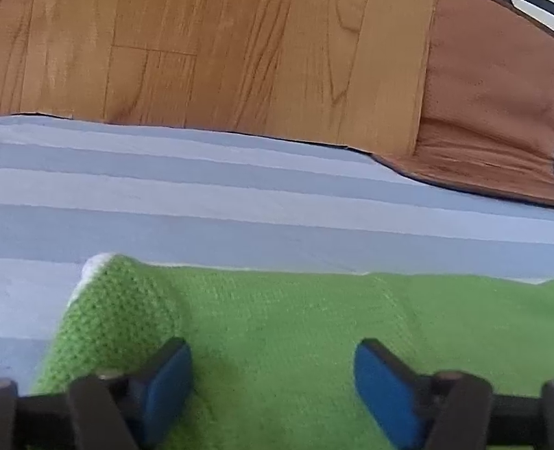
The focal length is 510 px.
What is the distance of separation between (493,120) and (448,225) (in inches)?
12.59

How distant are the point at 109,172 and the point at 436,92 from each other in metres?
0.427

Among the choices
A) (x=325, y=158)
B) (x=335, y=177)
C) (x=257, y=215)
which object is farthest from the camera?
(x=325, y=158)

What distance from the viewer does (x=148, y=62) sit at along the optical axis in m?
0.498

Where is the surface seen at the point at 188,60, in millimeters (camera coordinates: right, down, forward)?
(-93, -174, 512)

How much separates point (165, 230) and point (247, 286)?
125 mm

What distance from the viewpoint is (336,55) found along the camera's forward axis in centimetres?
55.7

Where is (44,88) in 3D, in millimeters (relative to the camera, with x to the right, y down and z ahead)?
(-237, -140, 468)

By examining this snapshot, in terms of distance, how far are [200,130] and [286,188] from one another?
15.8 centimetres

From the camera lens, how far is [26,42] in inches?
17.55

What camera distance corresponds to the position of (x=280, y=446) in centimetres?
13.4

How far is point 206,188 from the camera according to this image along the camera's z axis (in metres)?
0.369

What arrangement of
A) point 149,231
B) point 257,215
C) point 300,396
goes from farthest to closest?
point 257,215, point 149,231, point 300,396

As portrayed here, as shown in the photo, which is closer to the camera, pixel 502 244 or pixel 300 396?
pixel 300 396

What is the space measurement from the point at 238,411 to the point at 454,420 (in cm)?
7.8

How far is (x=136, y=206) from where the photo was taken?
1.045ft

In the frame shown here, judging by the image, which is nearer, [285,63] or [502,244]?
[502,244]

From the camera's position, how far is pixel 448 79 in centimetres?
60.6

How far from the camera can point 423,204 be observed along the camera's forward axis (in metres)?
0.453

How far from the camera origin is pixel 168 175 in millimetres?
381

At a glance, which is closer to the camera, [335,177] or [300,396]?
[300,396]

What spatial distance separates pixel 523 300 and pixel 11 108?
0.484 meters

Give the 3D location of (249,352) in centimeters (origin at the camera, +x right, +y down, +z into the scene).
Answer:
(-0.9, 4.2, 16.3)
